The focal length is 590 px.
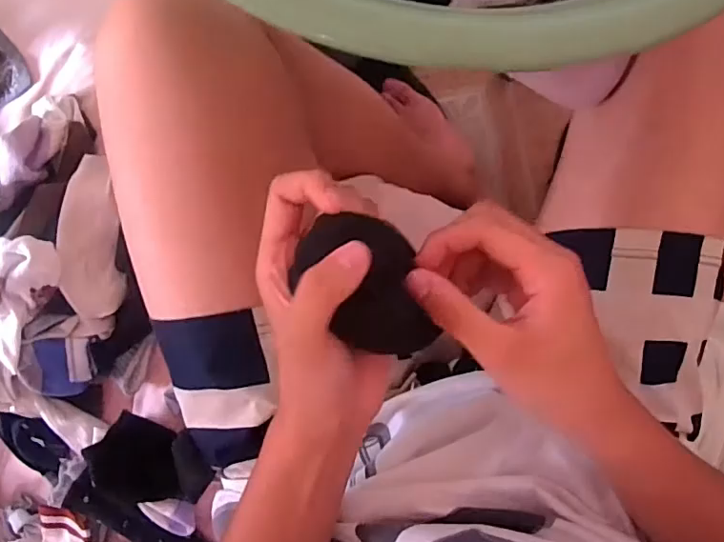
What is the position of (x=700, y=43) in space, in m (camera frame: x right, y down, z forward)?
(0.266, -0.172, 0.379)

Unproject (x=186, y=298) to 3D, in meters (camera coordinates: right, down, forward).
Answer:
(-0.121, 0.021, 0.395)

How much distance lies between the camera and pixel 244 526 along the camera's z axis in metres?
0.331

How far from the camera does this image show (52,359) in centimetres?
47.2

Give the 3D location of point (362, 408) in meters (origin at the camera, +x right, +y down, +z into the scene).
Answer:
(0.000, 0.075, 0.312)

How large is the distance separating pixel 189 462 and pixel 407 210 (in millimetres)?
307

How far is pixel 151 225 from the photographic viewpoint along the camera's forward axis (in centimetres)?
39.4

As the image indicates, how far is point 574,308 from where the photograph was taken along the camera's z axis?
0.268 meters

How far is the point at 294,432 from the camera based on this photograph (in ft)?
0.985

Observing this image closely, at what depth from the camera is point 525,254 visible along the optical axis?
0.273 metres

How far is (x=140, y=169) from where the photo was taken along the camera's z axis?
1.261 ft

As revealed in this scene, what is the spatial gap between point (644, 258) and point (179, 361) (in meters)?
0.341

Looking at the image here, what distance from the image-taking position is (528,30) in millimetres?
253

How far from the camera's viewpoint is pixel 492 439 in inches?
14.72
